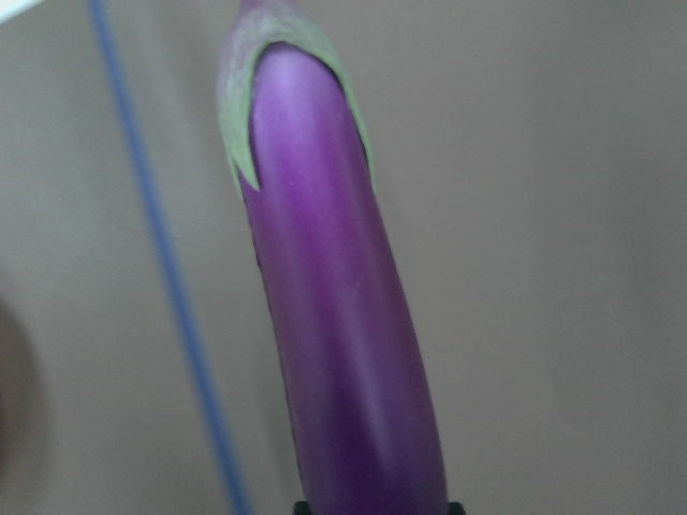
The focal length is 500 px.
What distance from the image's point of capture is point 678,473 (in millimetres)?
228

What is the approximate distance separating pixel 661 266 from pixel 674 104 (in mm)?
78

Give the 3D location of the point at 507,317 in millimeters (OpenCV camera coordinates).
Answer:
(82, 29, 250)

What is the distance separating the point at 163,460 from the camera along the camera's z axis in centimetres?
28.4

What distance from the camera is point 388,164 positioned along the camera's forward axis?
0.885ft

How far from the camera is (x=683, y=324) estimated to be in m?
0.231

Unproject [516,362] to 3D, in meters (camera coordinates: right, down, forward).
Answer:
(0.086, 0.051, 0.248)

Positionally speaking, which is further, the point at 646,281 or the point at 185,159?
the point at 185,159

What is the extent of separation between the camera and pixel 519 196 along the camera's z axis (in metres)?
0.253

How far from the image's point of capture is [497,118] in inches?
10.17

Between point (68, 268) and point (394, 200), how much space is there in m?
0.207

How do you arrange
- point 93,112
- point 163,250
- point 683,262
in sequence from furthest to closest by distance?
1. point 93,112
2. point 163,250
3. point 683,262

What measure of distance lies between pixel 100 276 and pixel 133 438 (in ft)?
0.323

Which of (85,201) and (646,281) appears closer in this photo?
(646,281)

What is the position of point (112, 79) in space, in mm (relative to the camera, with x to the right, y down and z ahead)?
(-147, -115, 317)

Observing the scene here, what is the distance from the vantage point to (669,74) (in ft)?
0.783

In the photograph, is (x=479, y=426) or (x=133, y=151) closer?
(x=479, y=426)

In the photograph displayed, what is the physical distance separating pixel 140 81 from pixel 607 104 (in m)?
0.269

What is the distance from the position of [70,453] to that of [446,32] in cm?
32.6

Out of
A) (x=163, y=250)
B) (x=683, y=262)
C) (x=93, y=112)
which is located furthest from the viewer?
(x=93, y=112)

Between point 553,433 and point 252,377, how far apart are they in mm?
157

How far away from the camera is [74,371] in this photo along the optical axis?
0.991ft

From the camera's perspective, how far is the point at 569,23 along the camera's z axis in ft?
0.831
